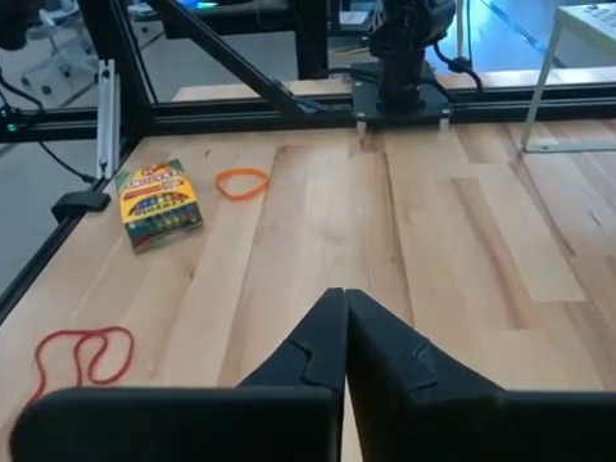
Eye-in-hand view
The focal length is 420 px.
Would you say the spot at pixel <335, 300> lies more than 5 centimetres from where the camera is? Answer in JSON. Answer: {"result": true}
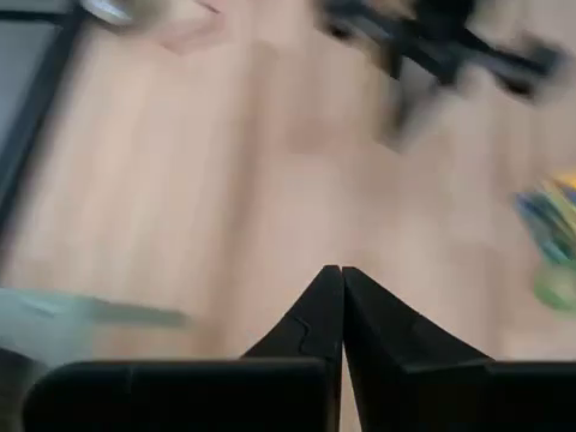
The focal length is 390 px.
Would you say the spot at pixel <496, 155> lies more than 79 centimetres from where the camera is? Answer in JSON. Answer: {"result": false}
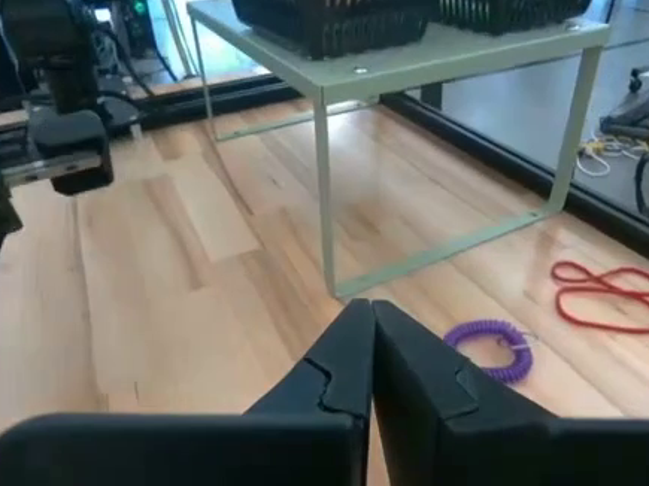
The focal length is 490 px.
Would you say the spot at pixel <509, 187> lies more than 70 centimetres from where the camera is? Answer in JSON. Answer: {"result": false}
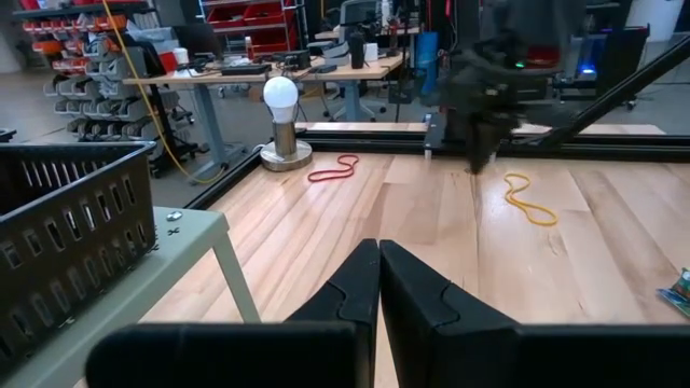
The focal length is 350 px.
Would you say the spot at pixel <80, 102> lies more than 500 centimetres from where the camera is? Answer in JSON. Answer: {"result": false}
